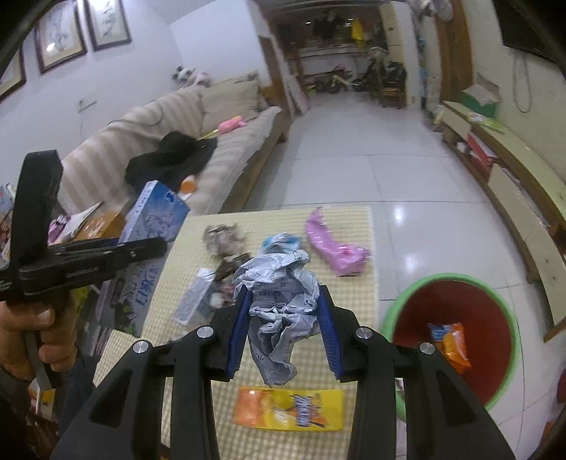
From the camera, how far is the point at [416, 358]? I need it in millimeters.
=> About 60 millimeters.
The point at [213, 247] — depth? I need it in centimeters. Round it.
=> About 42 centimeters.
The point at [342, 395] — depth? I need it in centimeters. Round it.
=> About 20 centimeters.
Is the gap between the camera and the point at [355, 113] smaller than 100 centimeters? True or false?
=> False.
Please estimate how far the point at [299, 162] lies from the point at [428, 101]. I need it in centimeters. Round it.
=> About 222 centimeters.
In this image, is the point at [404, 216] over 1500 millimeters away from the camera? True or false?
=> False.
